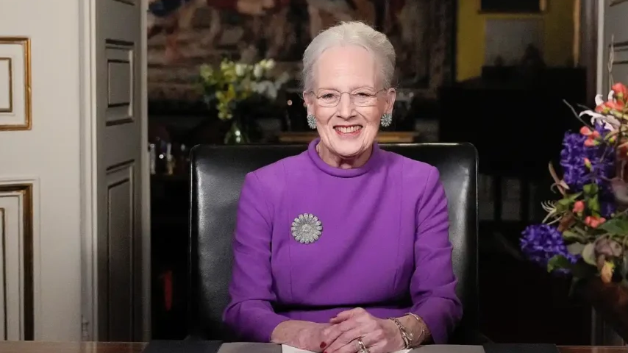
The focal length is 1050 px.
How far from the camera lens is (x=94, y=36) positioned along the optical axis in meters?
3.01

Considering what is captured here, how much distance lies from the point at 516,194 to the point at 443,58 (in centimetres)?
89

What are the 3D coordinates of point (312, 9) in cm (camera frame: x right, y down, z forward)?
(-1, -94, 596)

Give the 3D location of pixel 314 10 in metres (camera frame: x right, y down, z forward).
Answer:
(0.00, -0.93, 5.96)

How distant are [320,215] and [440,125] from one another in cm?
398

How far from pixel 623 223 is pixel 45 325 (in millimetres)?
2191

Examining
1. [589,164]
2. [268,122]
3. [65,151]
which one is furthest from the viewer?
[268,122]

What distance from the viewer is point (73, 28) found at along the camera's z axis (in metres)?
2.98

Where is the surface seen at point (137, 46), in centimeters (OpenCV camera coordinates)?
(-59, -44, 358)

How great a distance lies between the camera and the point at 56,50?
2.99 meters

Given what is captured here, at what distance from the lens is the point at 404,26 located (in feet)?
19.8

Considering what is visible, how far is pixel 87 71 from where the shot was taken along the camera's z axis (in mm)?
3017

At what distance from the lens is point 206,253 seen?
217 centimetres

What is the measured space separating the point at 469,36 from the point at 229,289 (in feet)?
14.3

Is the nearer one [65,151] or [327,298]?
[327,298]

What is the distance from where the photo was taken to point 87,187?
3060 mm

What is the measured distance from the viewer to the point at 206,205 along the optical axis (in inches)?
85.9

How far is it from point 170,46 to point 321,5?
882mm

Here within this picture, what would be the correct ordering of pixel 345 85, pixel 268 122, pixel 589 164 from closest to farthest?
pixel 589 164 → pixel 345 85 → pixel 268 122

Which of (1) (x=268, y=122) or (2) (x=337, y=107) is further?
(1) (x=268, y=122)

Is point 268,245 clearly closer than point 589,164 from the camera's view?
No

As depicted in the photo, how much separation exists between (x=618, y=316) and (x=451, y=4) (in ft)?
16.4

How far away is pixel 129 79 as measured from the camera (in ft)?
11.4
